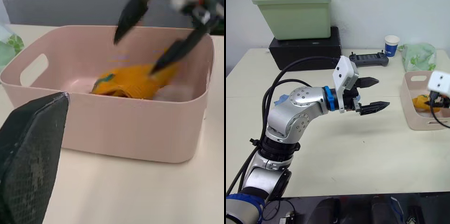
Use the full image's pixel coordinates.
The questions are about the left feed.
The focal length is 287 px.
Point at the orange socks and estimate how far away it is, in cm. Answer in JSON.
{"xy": [130, 81], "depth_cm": 35.8}
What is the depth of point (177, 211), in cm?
26.7
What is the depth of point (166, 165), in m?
0.312
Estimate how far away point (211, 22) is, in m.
0.225
